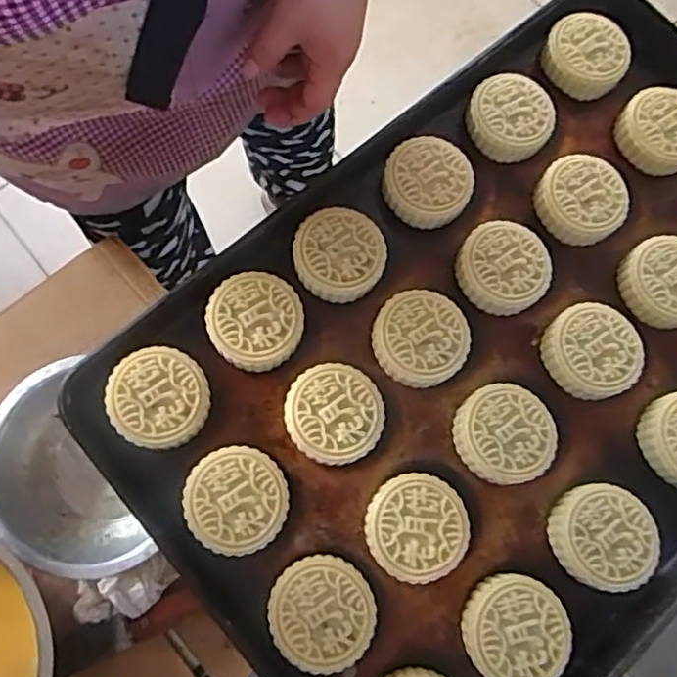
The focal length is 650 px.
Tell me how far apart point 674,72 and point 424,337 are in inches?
13.60

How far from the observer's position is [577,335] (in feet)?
1.624

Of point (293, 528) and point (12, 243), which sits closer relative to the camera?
point (293, 528)

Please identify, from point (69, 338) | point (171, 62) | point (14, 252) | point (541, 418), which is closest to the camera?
point (171, 62)

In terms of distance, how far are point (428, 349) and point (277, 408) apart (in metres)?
0.121

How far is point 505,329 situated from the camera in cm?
51.9

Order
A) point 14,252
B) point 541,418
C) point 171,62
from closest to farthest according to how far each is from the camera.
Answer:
point 171,62
point 541,418
point 14,252

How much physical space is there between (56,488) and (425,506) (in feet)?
1.172

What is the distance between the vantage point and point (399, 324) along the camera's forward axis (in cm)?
48.2

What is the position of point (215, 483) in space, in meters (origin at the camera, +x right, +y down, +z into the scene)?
(-0.085, 0.100, 0.441)

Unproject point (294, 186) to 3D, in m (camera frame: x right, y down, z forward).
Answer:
(-0.072, -0.249, 1.051)

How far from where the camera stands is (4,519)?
533mm

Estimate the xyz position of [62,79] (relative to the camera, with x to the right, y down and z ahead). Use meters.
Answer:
(-0.186, -0.174, 0.424)

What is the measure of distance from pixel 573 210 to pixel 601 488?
215 millimetres

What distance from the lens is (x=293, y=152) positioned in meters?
0.930

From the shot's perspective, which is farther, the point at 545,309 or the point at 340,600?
the point at 545,309

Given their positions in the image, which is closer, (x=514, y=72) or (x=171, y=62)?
(x=171, y=62)

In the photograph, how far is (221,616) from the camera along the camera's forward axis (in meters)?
0.422

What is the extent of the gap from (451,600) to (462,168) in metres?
0.326

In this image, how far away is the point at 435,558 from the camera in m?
0.442

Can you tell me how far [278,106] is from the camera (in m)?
0.481

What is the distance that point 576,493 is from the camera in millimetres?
472

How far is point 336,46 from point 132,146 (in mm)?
227
